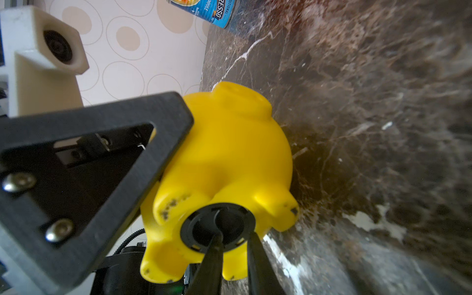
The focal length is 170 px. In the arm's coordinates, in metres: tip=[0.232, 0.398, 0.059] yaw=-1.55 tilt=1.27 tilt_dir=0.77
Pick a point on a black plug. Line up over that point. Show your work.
Black plug: at (187, 230)
Where the gripper would land: (235, 241)
Error right in the image ≈ 0.004 m
Error up in the image ≈ 0.007 m
Image right, in the arm's axes = (cos(yaw), sin(yaw)) = (cos(-1.55), sin(-1.55)) = (0.021, -1.000)
Image up, in the arm's axes = (-sin(yaw), cos(yaw)) = (1.000, 0.021)
Move = error right · image right + error up · image up = 0.004 · (0.021, -1.000) + 0.007 · (1.000, 0.021) = (0.007, -0.004) m
Target = tip + move = (0.232, 0.398) + (0.007, -0.004) = (0.239, 0.394) m
Length of the move = √(0.007² + (-0.004)²) = 0.008 m
Lined up before the move (within 0.02 m)? 0.008 < 0.02, so yes
